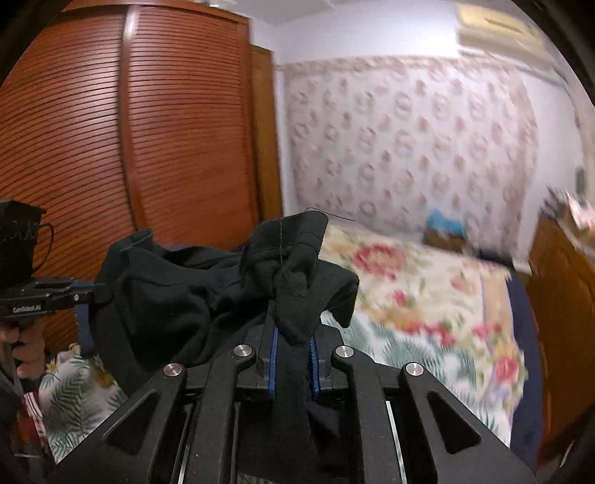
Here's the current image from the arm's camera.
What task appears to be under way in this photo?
A piece of dark clothing or cloth is being handled, perhaps to fold or straighten it.
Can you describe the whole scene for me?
This is a bedroom seen through a wide-angle camera, with a gripper holding black fabric in front of a bed with flower and leaf patterns. A louvered brown wooden wardrobe stands on the left, and a patterned curtain hangs on the far wall below an air conditioner. A second gripper held by a hand reaches in from the left.
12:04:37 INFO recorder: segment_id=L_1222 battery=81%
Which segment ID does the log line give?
L_1222
between the floral-covered bed near x=428, y=298 and point x=226, y=130 which is further from camera
point x=226, y=130
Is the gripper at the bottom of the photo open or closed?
It looks partly closed, with its jaws around dark fabric.
